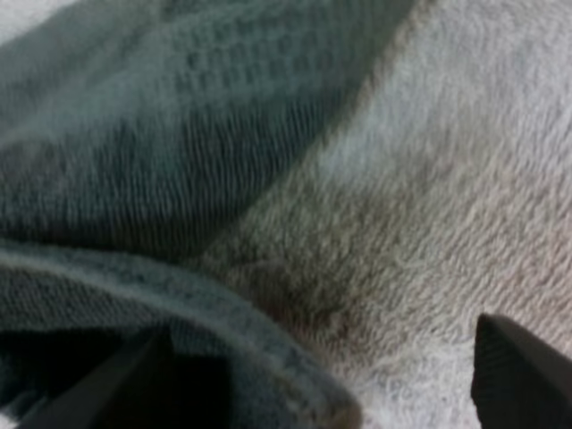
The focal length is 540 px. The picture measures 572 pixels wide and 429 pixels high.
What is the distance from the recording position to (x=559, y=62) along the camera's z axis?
141 millimetres

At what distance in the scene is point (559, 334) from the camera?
0.159 metres

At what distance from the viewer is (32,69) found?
0.159m

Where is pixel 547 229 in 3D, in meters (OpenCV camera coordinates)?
(0.071, 0.002, 0.152)

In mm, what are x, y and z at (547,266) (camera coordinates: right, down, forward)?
(72, 12, 155)

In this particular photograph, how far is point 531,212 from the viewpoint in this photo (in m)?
0.151

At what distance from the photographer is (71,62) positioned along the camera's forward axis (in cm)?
16.0

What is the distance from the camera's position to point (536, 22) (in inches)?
5.55

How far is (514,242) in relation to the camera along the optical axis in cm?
15.4

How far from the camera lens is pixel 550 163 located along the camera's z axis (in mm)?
147

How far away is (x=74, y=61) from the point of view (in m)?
0.160
